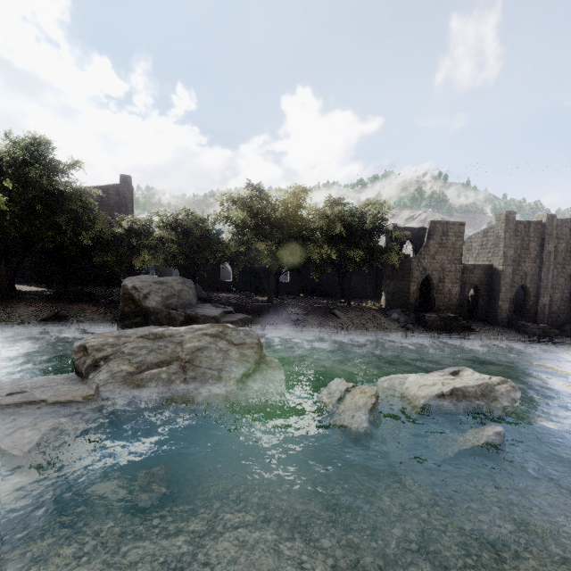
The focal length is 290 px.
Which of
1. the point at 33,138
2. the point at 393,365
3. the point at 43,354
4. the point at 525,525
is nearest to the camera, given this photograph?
the point at 525,525

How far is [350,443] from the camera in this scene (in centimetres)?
1040

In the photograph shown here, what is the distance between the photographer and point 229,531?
664cm

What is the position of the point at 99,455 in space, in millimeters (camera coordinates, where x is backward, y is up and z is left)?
(-9023, -5372, 5879)

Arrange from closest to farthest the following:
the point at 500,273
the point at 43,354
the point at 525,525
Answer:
1. the point at 525,525
2. the point at 43,354
3. the point at 500,273

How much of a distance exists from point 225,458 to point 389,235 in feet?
94.1

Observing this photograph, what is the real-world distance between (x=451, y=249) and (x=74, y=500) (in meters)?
34.4

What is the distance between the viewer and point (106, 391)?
398 inches

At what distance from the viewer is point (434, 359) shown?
21.2 meters

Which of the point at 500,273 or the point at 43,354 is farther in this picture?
the point at 500,273

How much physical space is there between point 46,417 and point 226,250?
779 inches

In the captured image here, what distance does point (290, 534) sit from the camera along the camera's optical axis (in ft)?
21.8

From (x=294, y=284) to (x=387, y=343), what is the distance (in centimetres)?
2088

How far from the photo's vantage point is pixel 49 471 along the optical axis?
7.68 m

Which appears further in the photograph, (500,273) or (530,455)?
(500,273)

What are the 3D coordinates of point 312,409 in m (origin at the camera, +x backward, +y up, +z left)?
(-12.95, -5.65, -1.23)

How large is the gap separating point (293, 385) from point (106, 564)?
10732mm

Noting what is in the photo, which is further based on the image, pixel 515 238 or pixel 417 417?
pixel 515 238

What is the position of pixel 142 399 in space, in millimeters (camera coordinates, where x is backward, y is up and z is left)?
(-10430, -4156, 5231)

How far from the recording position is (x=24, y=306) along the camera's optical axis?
785 inches

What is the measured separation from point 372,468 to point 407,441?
8.50ft

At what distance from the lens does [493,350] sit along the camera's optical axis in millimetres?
24938

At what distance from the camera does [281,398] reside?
40.4 feet
